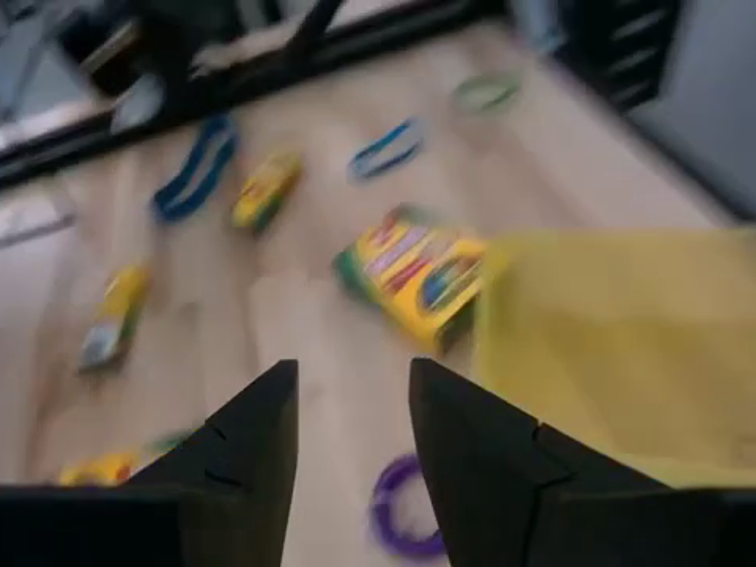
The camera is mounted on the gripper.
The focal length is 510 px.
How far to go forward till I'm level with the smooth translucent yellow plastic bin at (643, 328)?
About 176mm, forward only.
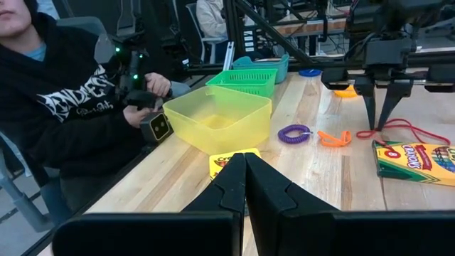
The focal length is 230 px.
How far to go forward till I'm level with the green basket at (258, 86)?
About 401mm, forward only.
